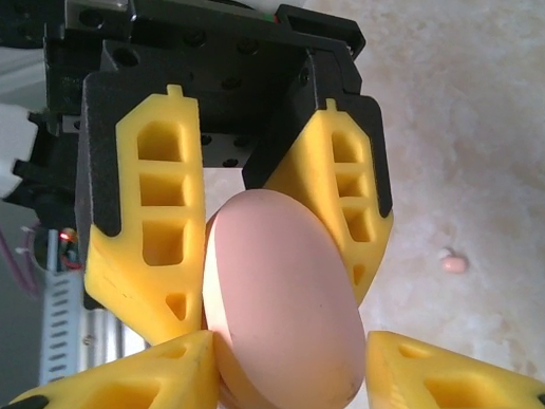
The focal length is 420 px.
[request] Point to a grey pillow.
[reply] This photo doesn't show any grey pillow.
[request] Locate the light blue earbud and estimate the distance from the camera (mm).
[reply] No light blue earbud in view, so I can't say.
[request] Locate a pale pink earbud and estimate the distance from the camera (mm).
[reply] x=454, y=264, 369 mm
